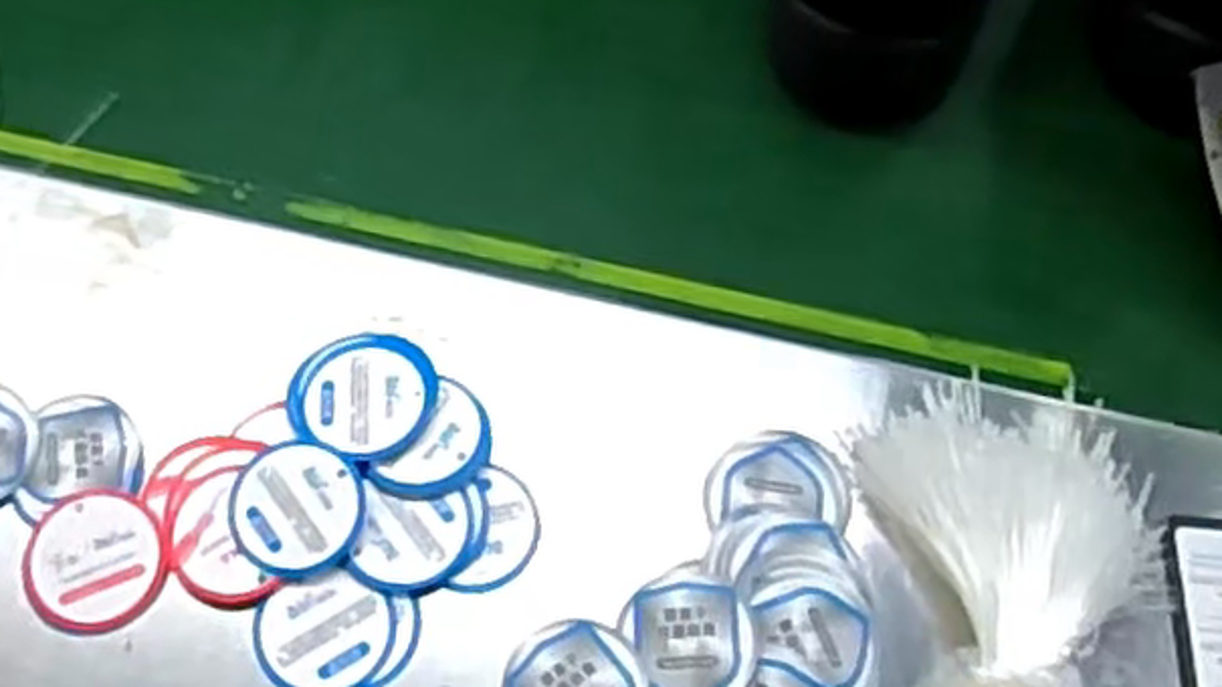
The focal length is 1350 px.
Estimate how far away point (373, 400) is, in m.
0.50
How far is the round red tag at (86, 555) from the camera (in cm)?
47.6
